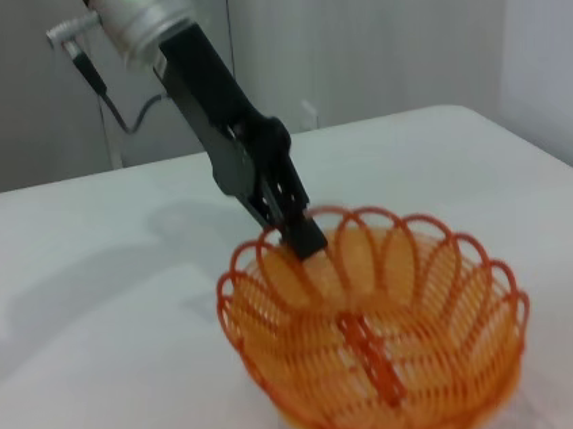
lens-to-point (251, 56) distance	189.1 cm
point (266, 156) depth (from camera)	44.6 cm
point (281, 7) ↔ point (251, 56) distance	30.6 cm
farther one between point (355, 148) and point (281, 7)	point (281, 7)
measured depth of point (73, 188)	75.5 cm
